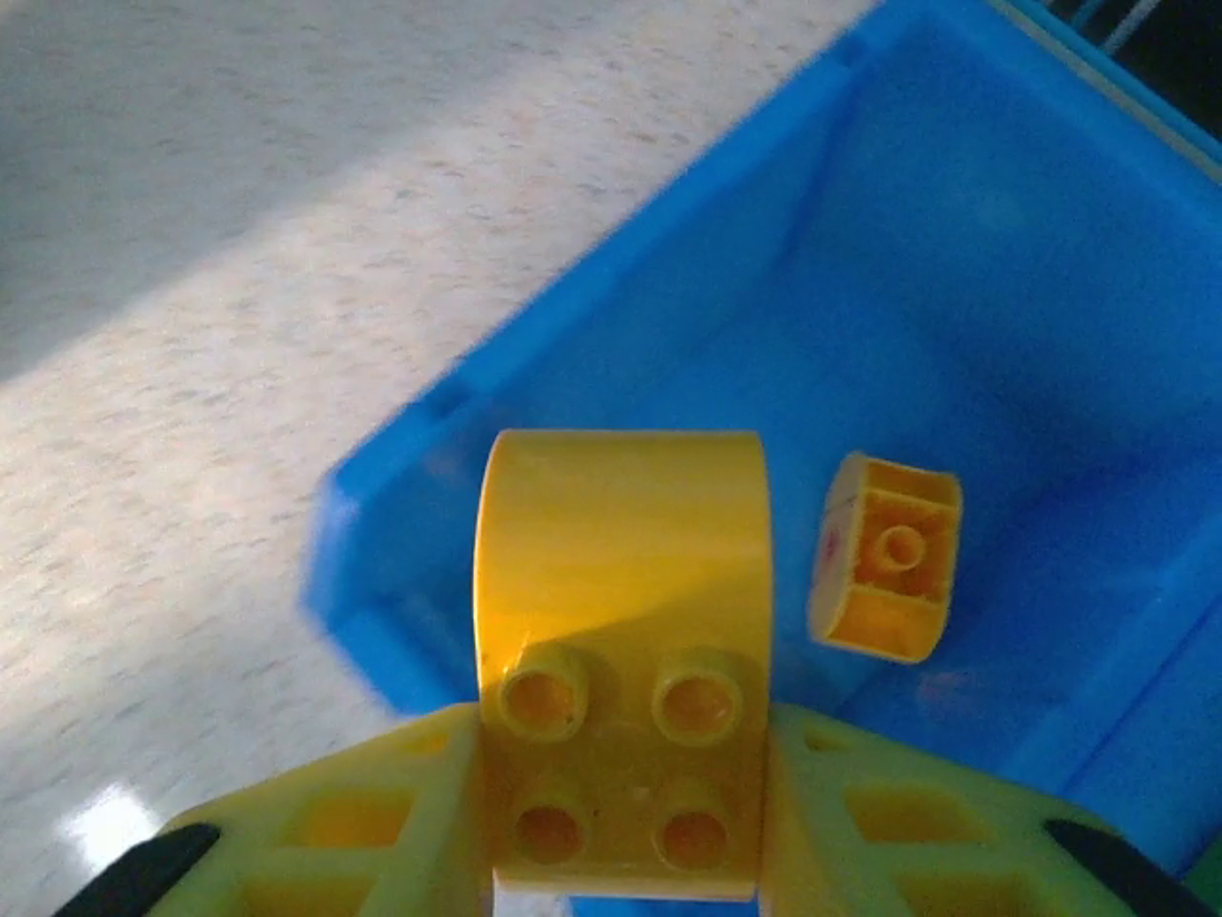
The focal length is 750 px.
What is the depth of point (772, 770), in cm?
7.7
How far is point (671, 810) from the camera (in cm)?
8.1
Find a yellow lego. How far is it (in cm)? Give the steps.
Location: (621, 574)
Endpoints: (476, 666), (770, 666)
Span in the image = 770 - 476 = 294 px
True span ≈ 3.2 cm
Distance from the camera = focal length · true span / span in the image = 750 · 3.2 / 294 = 8.2 cm
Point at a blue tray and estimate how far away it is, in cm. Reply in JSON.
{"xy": [631, 268], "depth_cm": 17.6}
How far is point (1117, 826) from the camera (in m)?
0.246
